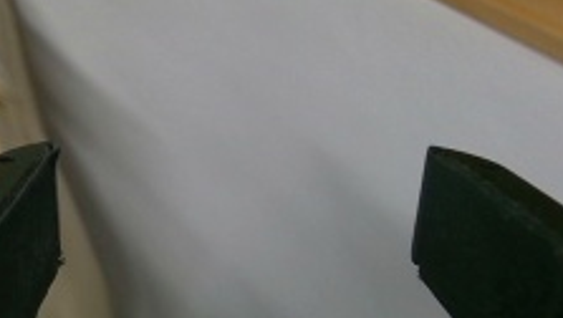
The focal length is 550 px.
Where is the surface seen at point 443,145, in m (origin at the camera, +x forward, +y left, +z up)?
(0.192, -0.052, 0.005)

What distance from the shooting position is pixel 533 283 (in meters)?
0.077

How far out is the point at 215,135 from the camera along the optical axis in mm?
191

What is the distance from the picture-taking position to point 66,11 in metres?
0.217

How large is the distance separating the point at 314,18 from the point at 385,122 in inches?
2.06

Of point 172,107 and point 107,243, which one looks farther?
point 172,107

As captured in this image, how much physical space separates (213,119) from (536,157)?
0.346 ft

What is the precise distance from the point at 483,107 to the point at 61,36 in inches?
6.29

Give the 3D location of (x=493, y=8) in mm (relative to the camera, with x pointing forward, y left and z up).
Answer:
(212, -75, 55)

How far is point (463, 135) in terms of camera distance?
19.4cm

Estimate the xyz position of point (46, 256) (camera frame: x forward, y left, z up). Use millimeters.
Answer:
(86, 38, -16)

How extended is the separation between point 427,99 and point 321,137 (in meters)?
0.040

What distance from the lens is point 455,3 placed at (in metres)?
0.219

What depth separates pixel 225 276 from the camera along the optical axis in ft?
0.550

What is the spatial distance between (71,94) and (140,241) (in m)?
0.066

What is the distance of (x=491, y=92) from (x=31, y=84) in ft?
0.548

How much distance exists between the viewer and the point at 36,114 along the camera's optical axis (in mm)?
190

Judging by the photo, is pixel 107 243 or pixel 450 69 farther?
pixel 450 69

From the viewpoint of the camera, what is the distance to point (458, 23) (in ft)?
0.714

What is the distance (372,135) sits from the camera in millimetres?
193
